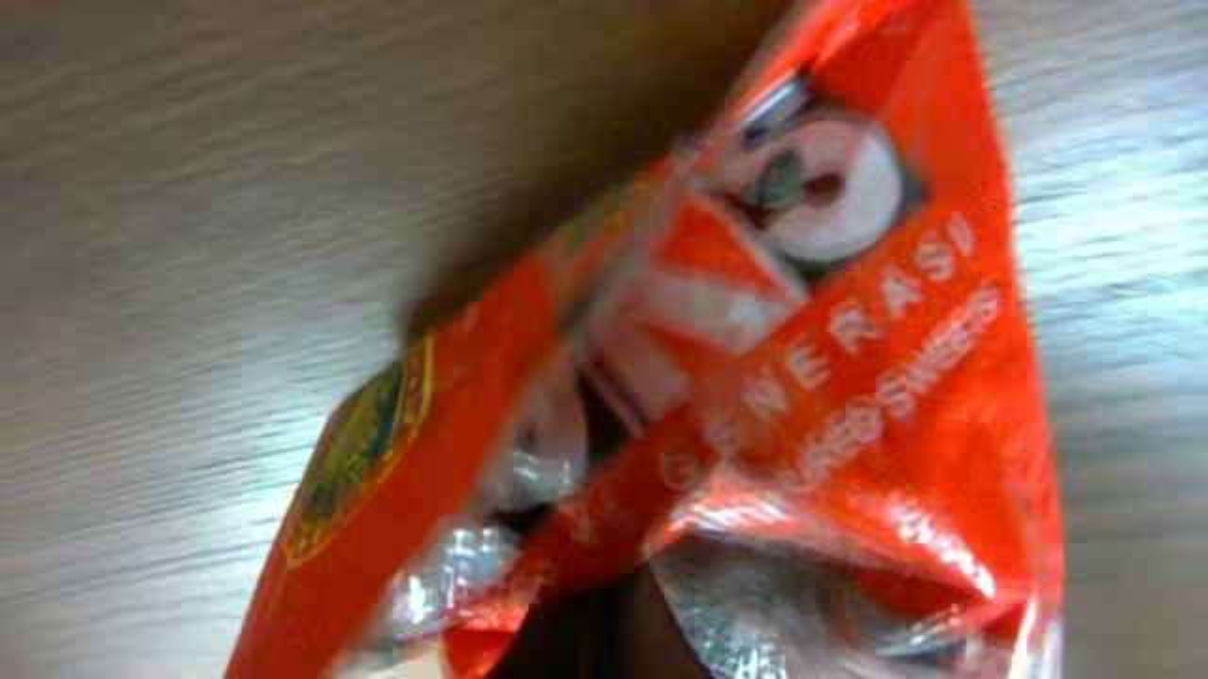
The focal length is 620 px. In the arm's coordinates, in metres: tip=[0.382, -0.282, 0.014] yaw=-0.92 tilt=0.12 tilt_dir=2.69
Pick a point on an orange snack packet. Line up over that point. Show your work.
Orange snack packet: pixel (755, 434)
Where the gripper would land: (611, 483)
Offset right in the picture ~ 0.019 m
Offset up in the picture ~ 0.031 m
Picture right, in the arm's axes = (cos(yaw), sin(yaw)) = (cos(-0.92), sin(-0.92)) = (0.606, -0.796)
Picture up, in the arm's axes = (-sin(yaw), cos(yaw)) = (0.796, 0.606)
Move = offset right * picture right + offset up * picture up = 0.019 * (0.606, -0.796) + 0.031 * (0.796, 0.606) = (0.036, 0.004) m
Target = tip + move = (0.382, -0.282) + (0.036, 0.004) = (0.418, -0.278) m
Length of the move = sqrt(0.036**2 + 0.004**2) = 0.036 m
Lined up already (within 0.02 m)? 0.036 >= 0.02, so no
